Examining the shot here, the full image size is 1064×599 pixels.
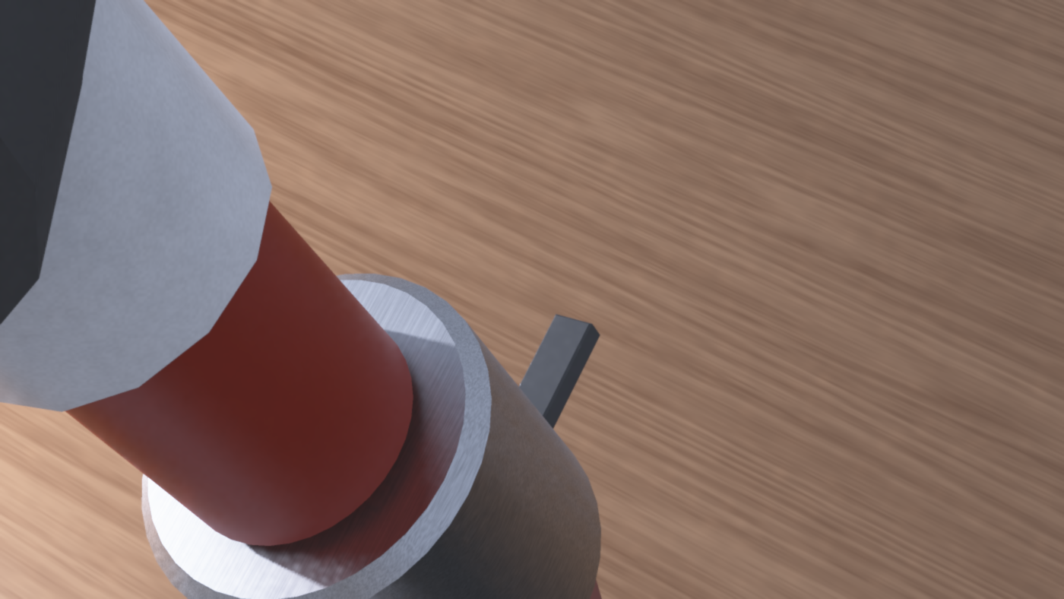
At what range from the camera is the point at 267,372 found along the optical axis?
28.7 cm

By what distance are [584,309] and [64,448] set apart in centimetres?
20.5

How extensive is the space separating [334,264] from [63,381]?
1.586ft

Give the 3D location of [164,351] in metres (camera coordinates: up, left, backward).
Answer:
(-0.007, 0.052, -0.264)

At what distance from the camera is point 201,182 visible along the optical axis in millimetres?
258

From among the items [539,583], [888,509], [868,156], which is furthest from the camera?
[868,156]

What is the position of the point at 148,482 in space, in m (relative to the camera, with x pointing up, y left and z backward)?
(-0.034, 0.071, -0.342)

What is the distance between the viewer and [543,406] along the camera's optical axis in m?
0.396

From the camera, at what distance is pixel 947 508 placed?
667 millimetres

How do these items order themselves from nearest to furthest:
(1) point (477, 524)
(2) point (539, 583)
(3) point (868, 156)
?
(1) point (477, 524) < (2) point (539, 583) < (3) point (868, 156)

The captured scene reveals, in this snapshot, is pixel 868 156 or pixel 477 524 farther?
pixel 868 156

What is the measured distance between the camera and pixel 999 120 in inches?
30.79

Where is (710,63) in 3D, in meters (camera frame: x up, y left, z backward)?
(0.103, -0.078, -0.808)

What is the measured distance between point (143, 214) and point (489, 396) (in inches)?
3.68

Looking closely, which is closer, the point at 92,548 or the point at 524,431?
the point at 524,431

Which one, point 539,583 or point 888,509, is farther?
point 888,509

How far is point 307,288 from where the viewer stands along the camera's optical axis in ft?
0.963

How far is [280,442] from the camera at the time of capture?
29.7cm

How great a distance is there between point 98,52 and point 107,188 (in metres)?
0.018

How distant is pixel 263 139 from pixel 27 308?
1.797 feet

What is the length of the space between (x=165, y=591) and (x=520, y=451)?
35.3cm

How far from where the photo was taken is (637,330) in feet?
2.363

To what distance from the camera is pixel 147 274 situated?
25.4 centimetres
